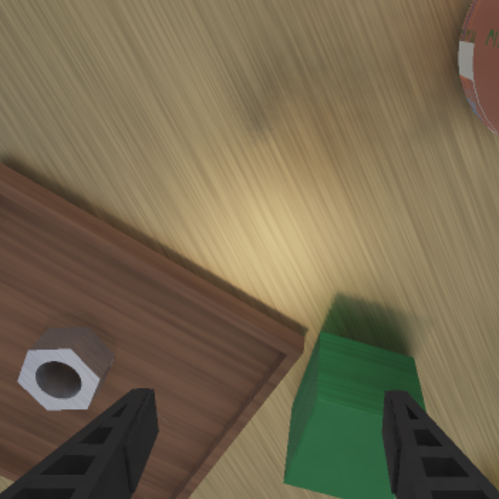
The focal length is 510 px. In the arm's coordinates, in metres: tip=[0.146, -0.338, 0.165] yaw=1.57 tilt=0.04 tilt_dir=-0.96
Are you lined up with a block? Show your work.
Block: at (346, 420)
Going straight down, the gripper lands at: (299, 240)
Offset right in the picture ≈ 0.021 m
Offset up in the picture ≈ -0.054 m
Picture right, in the arm's axes = (cos(yaw), sin(yaw)) = (cos(1.57), sin(1.57)) = (0.001, 1.000)
Picture up, in the arm's axes = (-sin(yaw), cos(yaw)) = (-1.000, 0.001)
Move = offset right · picture right + offset up · picture up = 0.021 · (0.001, 1.000) + (-0.054) · (-1.000, 0.001) = (0.054, 0.021) m
Goal = tip + move = (0.146, -0.338) + (0.054, 0.021) = (0.200, -0.317) m
Length of the move = √(0.054² + 0.021²) = 0.058 m
Lined up (within 0.02 m)? 0.058 ≥ 0.02, so no
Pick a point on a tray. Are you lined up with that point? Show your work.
Tray: at (101, 285)
Going straight down, the gripper lands at: (299, 240)
Offset right in the picture ≈ -0.087 m
Offset up in the picture ≈ -0.023 m
Picture right, in the arm's axes = (cos(yaw), sin(yaw)) = (cos(1.57), sin(1.57)) = (0.001, 1.000)
Picture up, in the arm's axes = (-sin(yaw), cos(yaw)) = (-1.000, 0.001)
Move = offset right · picture right + offset up · picture up = -0.087 · (0.001, 1.000) + (-0.023) · (-1.000, 0.001) = (0.023, -0.087) m
Goal = tip + move = (0.146, -0.338) + (0.023, -0.087) = (0.169, -0.425) m
Length of the move = √(0.023² + (-0.087)²) = 0.090 m
Lined up (within 0.02 m)? 0.090 ≥ 0.02, so no
